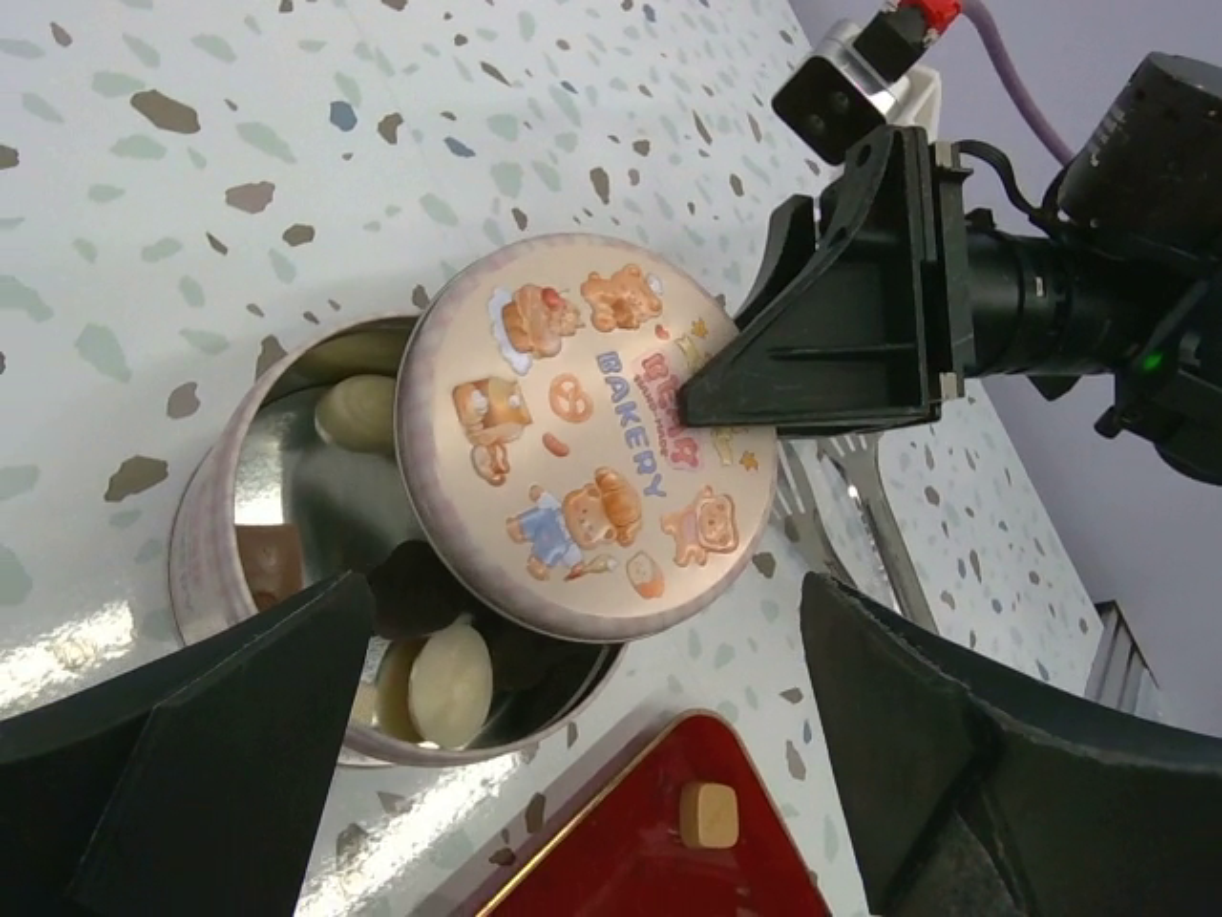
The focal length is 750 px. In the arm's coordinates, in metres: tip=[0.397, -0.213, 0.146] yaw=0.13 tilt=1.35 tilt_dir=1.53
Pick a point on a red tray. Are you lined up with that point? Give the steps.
Red tray: pixel (617, 860)
Spot straight below the gripper: (343, 680)
Error right in the image ≈ 0.116 m
Error up in the image ≈ -0.054 m
Image right, in the arm's axes = (cos(yaw), sin(yaw)) = (cos(0.13), sin(0.13)) = (0.992, 0.130)
Image up, in the arm's axes = (-sin(yaw), cos(yaw)) = (-0.130, 0.992)
Move = error right × image right + error up × image up = 0.116 × (0.992, 0.130) + (-0.054) × (-0.130, 0.992) = (0.122, -0.038) m
Target = tip + move = (0.397, -0.213) + (0.122, -0.038) = (0.519, -0.251) m
Length of the move = √(0.122² + (-0.038)²) = 0.128 m
Lined up (within 0.02 m)? 0.128 ≥ 0.02, so no
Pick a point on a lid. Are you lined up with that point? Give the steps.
Lid: pixel (592, 516)
Spot straight below the gripper: (343, 680)
Error right in the image ≈ 0.036 m
Error up in the image ≈ 0.040 m
Image right, in the arm's axes = (cos(yaw), sin(yaw)) = (cos(0.13), sin(0.13)) = (0.992, 0.130)
Image up, in the arm's axes = (-sin(yaw), cos(yaw)) = (-0.130, 0.992)
Move = error right × image right + error up × image up = 0.036 × (0.992, 0.130) + 0.040 × (-0.130, 0.992) = (0.031, 0.044) m
Target = tip + move = (0.397, -0.213) + (0.031, 0.044) = (0.428, -0.169) m
Length of the move = √(0.031² + 0.044²) = 0.054 m
Lined up (within 0.02 m)? 0.054 ≥ 0.02, so no
